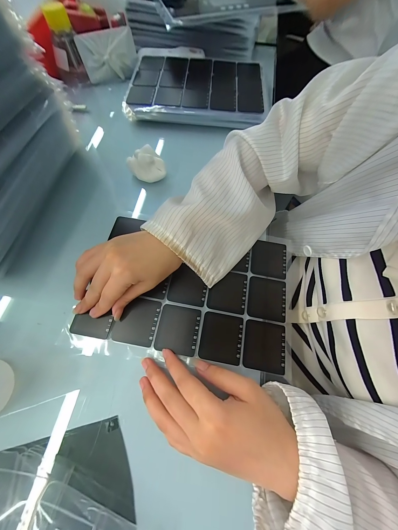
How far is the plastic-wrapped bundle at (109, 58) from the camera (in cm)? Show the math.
Edges: (81, 60), (136, 50)
Actual span ~ 12.0 cm
Span in pixels = sqrt((136 - 81)**2 + (60 - 50)**2) = 56 px
Focal length ~ 200 px
Distance = focal length * actual span / span in pixels = 200 * 12.0 / 56 = 42.9 cm
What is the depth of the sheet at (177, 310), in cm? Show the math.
Edges: (69, 326), (285, 324)
Actual span ~ 29.1 cm
Span in pixels = sqrt((285 - 69)**2 + (326 - 324)**2) = 216 px
Distance = focal length * actual span / span in pixels = 200 * 29.1 / 216 = 26.9 cm
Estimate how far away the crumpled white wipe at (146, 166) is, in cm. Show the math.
Edges: (135, 150), (162, 179)
Actual span ~ 6.4 cm
Span in pixels = sqrt((162 - 135)**2 + (179 - 150)**2) = 40 px
Distance = focal length * actual span / span in pixels = 200 * 6.4 / 40 = 32.0 cm
